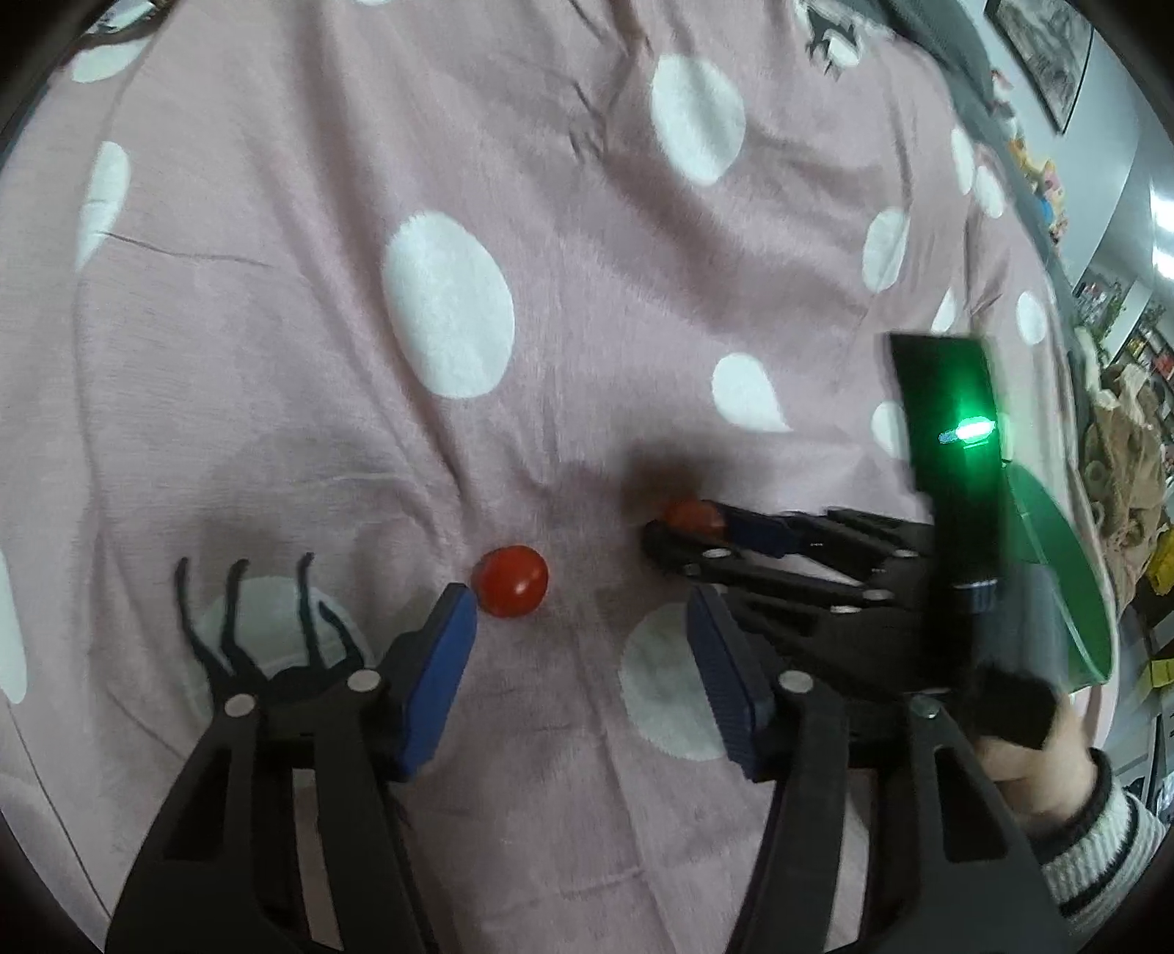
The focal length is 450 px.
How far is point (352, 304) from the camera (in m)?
0.13
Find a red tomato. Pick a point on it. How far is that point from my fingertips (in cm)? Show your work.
Where the fingertips would meet: pixel (586, 597), depth ≈ 13.1 cm
Red tomato: pixel (511, 577), depth ≈ 16.4 cm
Ahead = object depth - fingertip depth = 16.4 - 13.1 = 3.3 cm
Right of the fingertips ≈ -2.8 cm
Down from the fingertips ≈ 0.2 cm
Straight-line distance = √(ahead² + right² + down²) = √(3.3² + (-2.8)² + 0.2²) = 4.3 cm
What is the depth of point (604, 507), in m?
0.20
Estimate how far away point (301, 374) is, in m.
0.12
